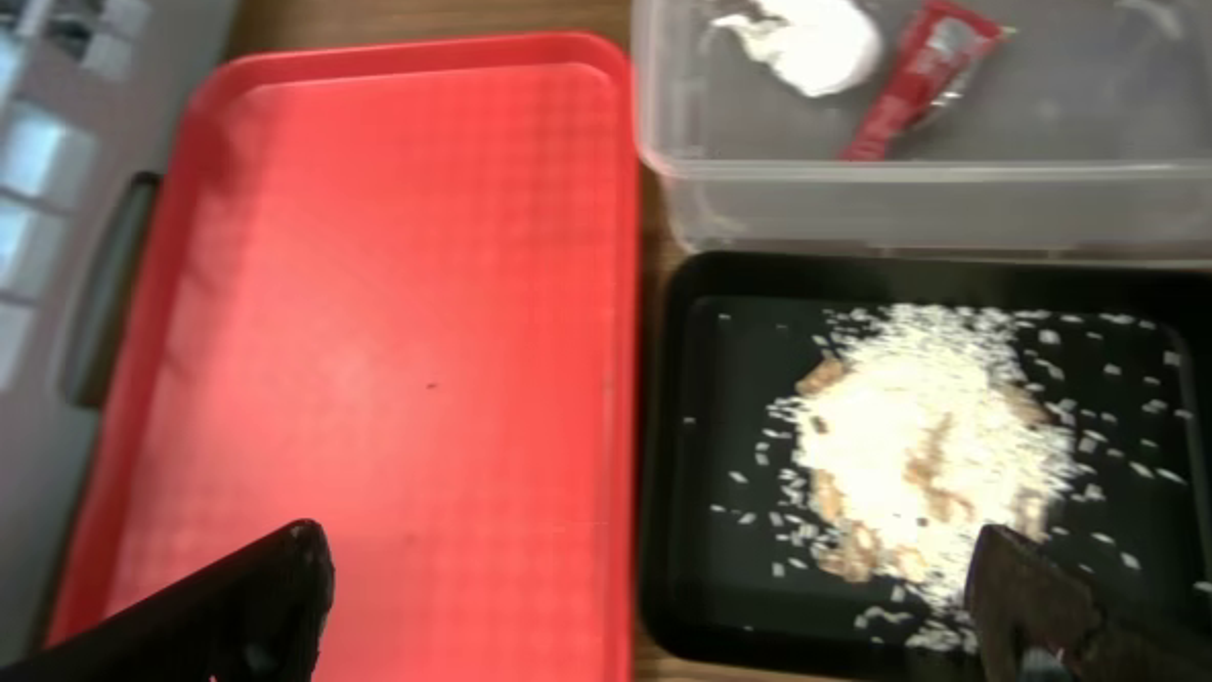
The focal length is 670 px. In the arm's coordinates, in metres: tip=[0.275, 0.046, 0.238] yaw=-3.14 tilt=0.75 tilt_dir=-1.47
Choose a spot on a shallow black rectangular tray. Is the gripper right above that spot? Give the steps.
Shallow black rectangular tray: pixel (1208, 529)
Spot straight below the gripper: (695, 536)
Offset right in the picture ≈ 0.235 m
Offset up in the picture ≈ 0.006 m
Picture right, in the arm's axes = (cos(yaw), sin(yaw)) = (cos(-3.14), sin(-3.14)) = (-1.000, -0.002)
Picture up, in the arm's axes = (-sin(yaw), cos(yaw)) = (0.002, -1.000)
Move = offset right × picture right + offset up × picture up = 0.235 × (-1.000, -0.002) + 0.006 × (0.002, -1.000) = (-0.235, -0.006) m
New position = tip + move = (0.275, 0.046) + (-0.235, -0.006) = (0.040, 0.040) m
Length of the move = √((-0.235)² + (-0.006)²) = 0.235 m
Lined up (within 0.02 m)? 0.235 ≥ 0.02, so no
